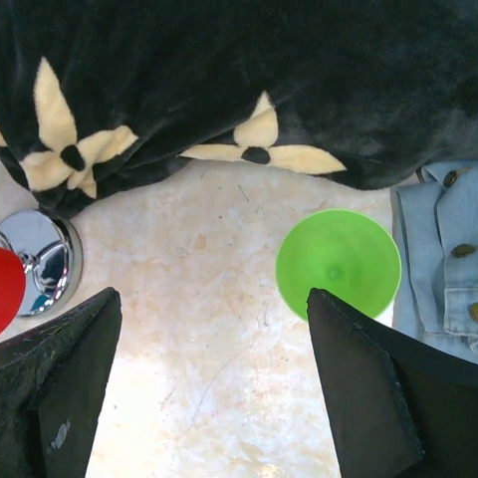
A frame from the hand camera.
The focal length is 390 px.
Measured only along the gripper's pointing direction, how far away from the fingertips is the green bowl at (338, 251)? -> Roughly 8.9 centimetres.
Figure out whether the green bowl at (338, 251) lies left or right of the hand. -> Looks like right.
